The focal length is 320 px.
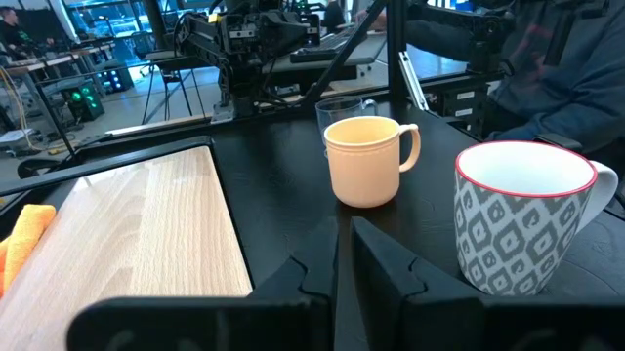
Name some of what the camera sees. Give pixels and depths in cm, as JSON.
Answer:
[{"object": "white mug", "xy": [517, 226], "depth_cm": 21.1}]

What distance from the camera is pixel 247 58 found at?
636mm

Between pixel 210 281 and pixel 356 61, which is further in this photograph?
pixel 356 61

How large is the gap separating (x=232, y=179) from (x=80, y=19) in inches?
203.45

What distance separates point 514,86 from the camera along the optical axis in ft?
2.745

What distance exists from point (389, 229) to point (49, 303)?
1.048 ft

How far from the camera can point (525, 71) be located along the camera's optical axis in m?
0.805

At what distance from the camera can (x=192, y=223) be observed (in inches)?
13.19

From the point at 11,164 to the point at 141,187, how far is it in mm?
3890

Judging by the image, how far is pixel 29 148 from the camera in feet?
11.045

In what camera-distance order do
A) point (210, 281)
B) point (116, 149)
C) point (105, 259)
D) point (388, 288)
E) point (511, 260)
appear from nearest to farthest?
point (388, 288)
point (511, 260)
point (210, 281)
point (105, 259)
point (116, 149)

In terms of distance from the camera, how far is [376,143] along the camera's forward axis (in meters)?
0.333

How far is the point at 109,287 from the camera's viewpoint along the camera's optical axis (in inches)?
10.55

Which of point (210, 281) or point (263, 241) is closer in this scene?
point (210, 281)

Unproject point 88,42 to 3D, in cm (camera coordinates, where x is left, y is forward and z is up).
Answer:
(301.9, 416.6, 181.9)

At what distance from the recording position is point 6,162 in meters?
3.198

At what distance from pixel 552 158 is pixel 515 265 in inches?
3.28

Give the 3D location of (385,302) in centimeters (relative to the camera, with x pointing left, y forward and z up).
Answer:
(-1.5, 6.9, -2.7)
